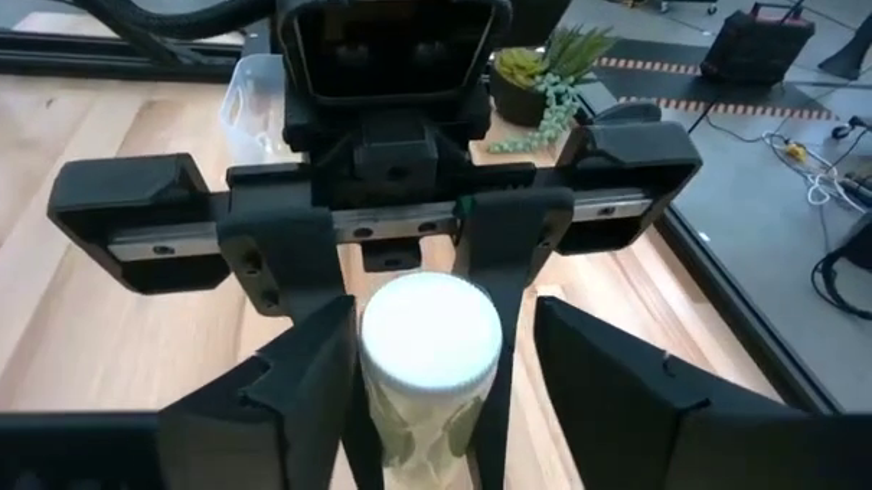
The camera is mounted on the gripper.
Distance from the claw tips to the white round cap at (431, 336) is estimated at 2 cm.
